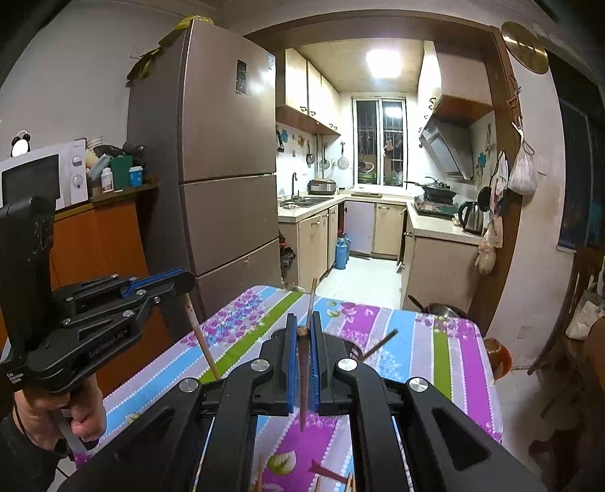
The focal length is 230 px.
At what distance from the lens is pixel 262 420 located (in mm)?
338

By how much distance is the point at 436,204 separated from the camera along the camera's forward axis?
1689mm

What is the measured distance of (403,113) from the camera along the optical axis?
260.8cm

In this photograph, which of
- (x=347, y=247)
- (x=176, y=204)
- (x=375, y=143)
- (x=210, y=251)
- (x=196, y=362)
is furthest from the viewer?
(x=375, y=143)

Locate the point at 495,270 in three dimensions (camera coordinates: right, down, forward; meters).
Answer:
(1.127, 0.072, 1.005)

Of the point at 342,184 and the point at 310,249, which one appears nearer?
the point at 310,249

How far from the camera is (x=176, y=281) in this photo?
6.31 inches

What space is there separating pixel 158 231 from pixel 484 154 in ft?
6.821

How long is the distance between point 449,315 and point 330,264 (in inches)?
58.16

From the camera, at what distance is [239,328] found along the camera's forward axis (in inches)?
23.50

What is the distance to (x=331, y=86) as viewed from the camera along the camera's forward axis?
2.361 m

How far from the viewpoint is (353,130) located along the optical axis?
114.92 inches

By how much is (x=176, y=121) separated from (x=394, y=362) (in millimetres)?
977

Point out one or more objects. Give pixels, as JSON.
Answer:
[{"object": "chopstick", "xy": [303, 382]}, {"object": "dark utensil basket", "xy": [354, 350]}]

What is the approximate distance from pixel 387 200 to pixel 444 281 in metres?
1.597

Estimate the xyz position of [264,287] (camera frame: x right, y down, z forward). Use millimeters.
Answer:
(-133, 105, 825)

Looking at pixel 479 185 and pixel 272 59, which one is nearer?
pixel 272 59

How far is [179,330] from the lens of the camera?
3.303 ft
